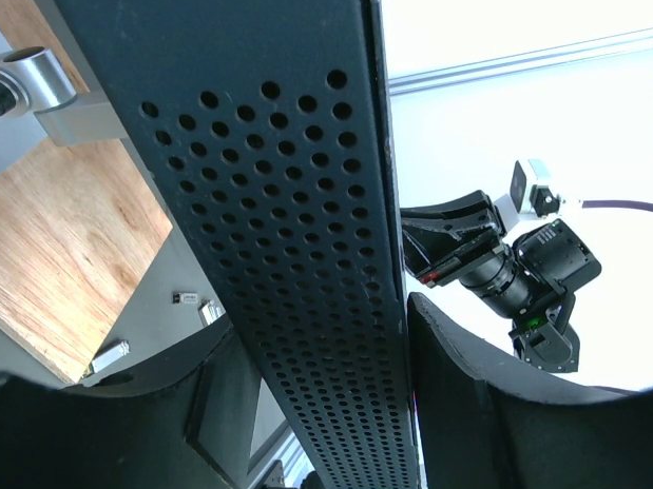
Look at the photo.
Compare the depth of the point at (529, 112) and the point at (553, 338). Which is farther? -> The point at (529, 112)
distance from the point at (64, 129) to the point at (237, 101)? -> 31.0 cm
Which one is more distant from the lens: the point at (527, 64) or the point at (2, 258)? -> The point at (527, 64)
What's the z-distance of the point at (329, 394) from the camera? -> 7.9 cm
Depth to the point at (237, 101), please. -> 6.4 cm
